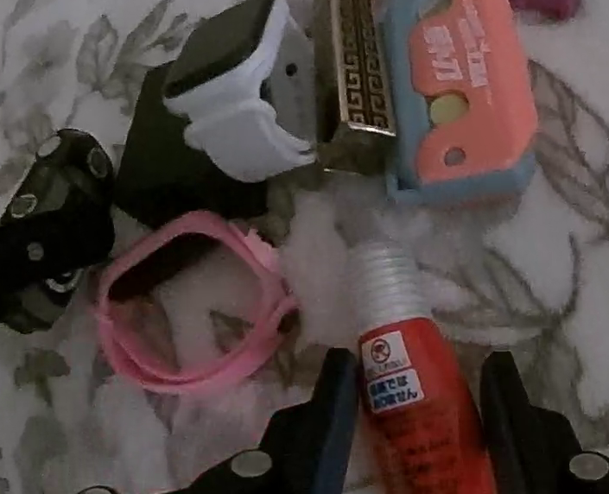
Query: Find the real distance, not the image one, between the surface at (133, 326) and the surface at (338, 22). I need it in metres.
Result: 0.115 metres
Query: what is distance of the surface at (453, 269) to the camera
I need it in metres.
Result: 0.137 metres
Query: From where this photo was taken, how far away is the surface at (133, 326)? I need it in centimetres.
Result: 16.9 centimetres
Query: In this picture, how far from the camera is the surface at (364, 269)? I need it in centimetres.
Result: 13.3 centimetres
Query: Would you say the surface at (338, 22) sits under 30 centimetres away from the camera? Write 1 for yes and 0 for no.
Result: 1
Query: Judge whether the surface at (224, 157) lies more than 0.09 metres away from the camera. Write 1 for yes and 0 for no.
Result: 1
